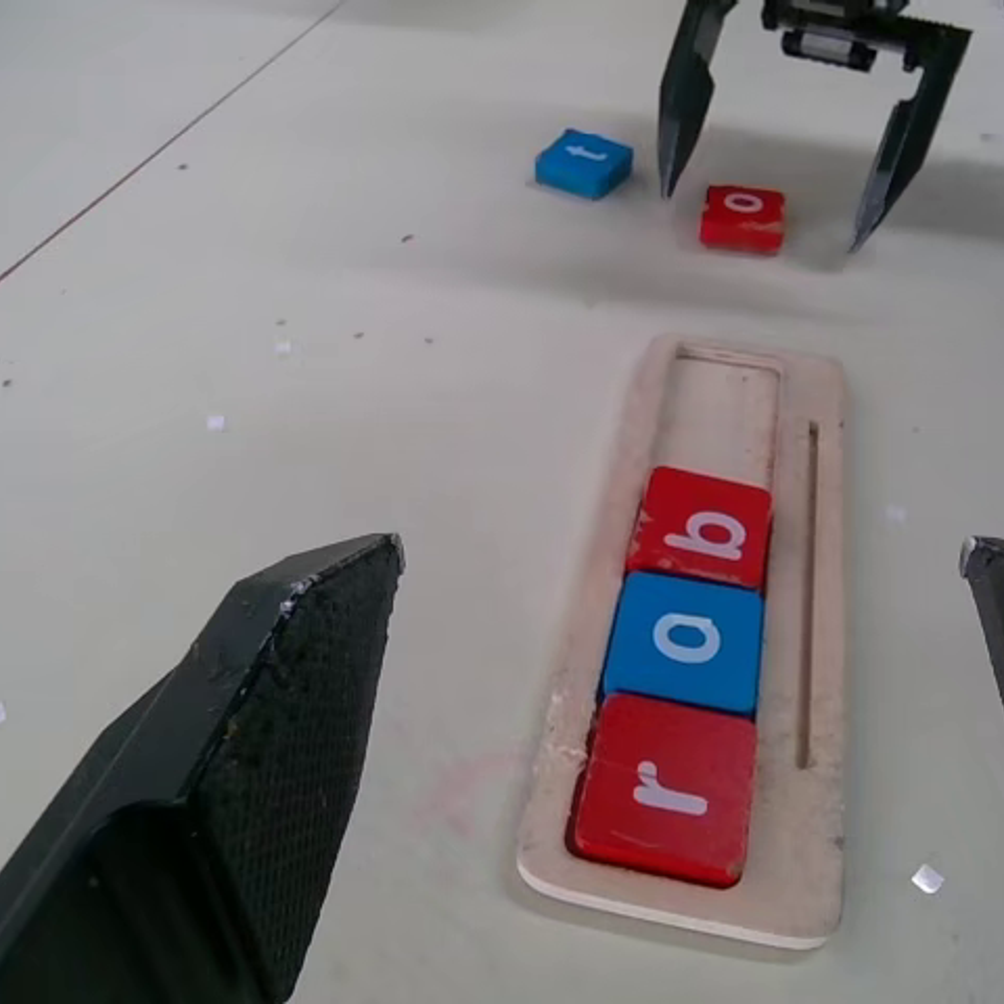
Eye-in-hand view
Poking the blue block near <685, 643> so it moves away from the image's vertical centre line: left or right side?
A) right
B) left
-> B
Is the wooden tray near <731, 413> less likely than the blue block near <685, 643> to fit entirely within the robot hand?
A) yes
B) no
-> A
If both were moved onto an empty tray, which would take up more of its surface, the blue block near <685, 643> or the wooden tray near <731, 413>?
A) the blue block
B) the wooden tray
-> B
